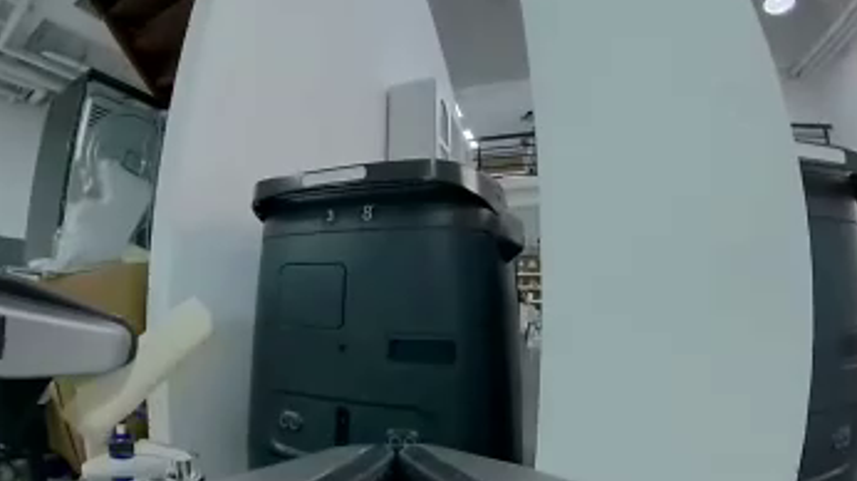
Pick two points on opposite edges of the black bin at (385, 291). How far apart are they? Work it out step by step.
True size ~ 52.6 cm
Edge pixels: (256, 314), (516, 314)
Size in the image = 516 - 256 = 260 px
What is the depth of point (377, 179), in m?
0.627
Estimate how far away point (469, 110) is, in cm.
576.7
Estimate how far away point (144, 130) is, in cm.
153.3
